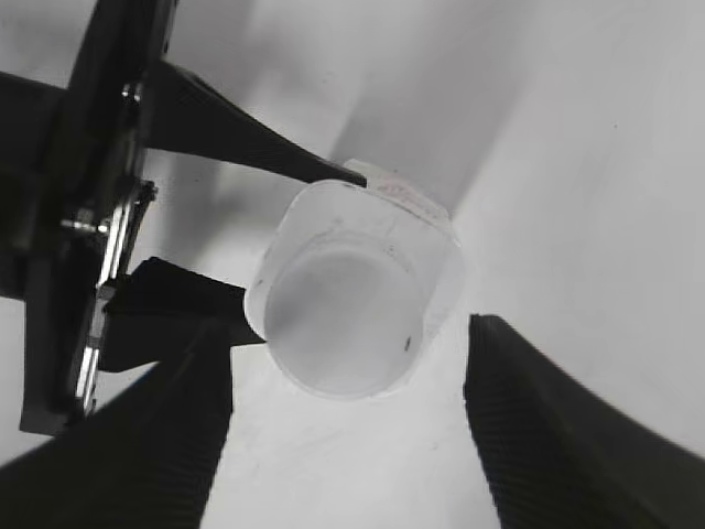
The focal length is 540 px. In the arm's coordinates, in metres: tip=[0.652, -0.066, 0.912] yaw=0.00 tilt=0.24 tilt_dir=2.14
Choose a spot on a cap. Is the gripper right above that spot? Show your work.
Cap: at (340, 319)
Going straight down, the gripper lands at: (354, 339)
Offset right in the picture ≈ -0.003 m
Offset up in the picture ≈ 0.005 m
Picture right, in the arm's axes = (cos(yaw), sin(yaw)) = (cos(0.00), sin(0.00)) = (1.000, 0.000)
Picture up, in the arm's axes = (-sin(yaw), cos(yaw)) = (0.000, 1.000)
Move = offset right × picture right + offset up × picture up = -0.003 × (1.000, 0.000) + 0.005 × (0.000, 1.000) = (-0.003, 0.005) m
Target = tip + move = (0.652, -0.066) + (-0.003, 0.005) = (0.649, -0.061) m
Distance to move = √((-0.003)² + 0.005²) = 0.006 m
Lined up (within 0.02 m)? 0.006 < 0.02, so yes
